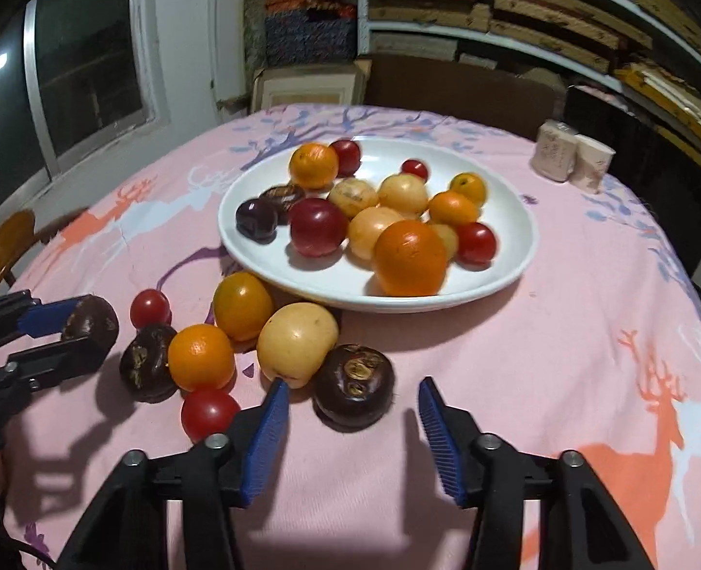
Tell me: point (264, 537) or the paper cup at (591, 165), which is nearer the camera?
Point (264, 537)
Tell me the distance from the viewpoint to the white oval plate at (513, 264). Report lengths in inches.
6.8 inches
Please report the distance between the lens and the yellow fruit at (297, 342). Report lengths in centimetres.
12.8 centimetres
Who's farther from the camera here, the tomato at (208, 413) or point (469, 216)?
Point (469, 216)
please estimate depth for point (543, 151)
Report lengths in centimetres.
35.3 centimetres
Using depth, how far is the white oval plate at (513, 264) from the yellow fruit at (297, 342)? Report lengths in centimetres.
14.1 centimetres
